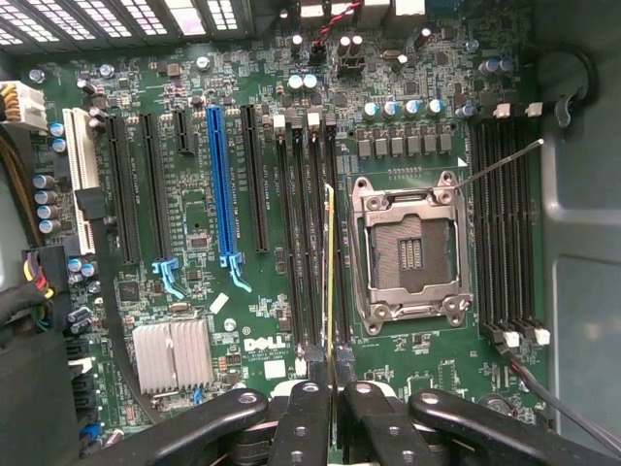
How much distance separates the camera from the point at [548, 191]? Roughly is fine. roughly 25 cm
The point at [364, 45] is less than 50 cm from camera, true? yes
Need depth of the point at [152, 206] from the camera. Roughly is fine. roughly 24 cm
please estimate depth for the point at [459, 303]
Roughly is fine. roughly 25 cm
